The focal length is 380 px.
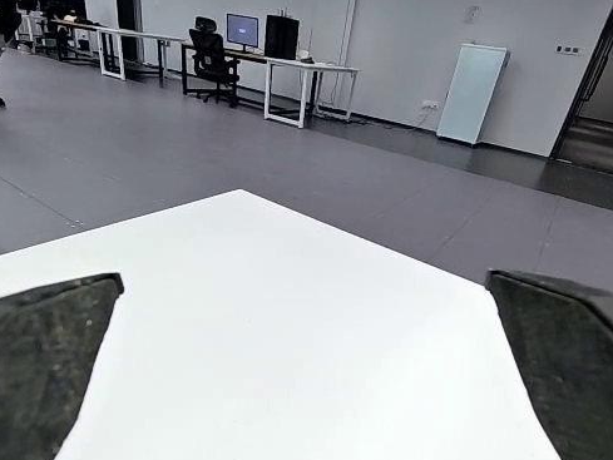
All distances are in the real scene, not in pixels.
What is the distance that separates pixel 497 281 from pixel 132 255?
37.2cm

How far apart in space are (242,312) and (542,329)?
275mm

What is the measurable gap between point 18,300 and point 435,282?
1.295 ft

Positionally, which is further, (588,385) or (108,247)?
(108,247)

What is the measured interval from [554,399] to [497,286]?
2.9cm

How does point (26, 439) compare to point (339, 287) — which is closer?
point (26, 439)

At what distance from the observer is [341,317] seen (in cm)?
33.0

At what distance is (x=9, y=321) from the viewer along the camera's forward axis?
0.065 meters

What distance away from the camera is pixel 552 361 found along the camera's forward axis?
0.068 meters

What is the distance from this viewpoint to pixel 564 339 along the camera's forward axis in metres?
0.065

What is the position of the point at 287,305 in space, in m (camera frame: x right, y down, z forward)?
(-0.017, 0.068, 0.340)

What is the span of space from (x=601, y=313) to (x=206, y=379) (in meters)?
0.238

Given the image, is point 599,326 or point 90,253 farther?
point 90,253

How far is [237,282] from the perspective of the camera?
1.199 feet

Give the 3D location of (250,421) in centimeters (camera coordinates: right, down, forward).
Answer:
(-3.4, 11.5, 21.9)

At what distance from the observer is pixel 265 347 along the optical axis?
283mm

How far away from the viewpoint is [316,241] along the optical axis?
474 mm

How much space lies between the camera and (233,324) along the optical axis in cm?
30.6

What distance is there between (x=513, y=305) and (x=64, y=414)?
9.8cm

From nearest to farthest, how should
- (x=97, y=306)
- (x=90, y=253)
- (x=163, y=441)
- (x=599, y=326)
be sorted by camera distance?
(x=599, y=326)
(x=97, y=306)
(x=163, y=441)
(x=90, y=253)

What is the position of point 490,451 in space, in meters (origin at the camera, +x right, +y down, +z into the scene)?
(0.113, 0.136, 0.214)

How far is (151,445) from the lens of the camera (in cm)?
19.9

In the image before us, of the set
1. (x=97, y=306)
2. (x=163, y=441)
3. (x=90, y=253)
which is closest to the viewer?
(x=97, y=306)
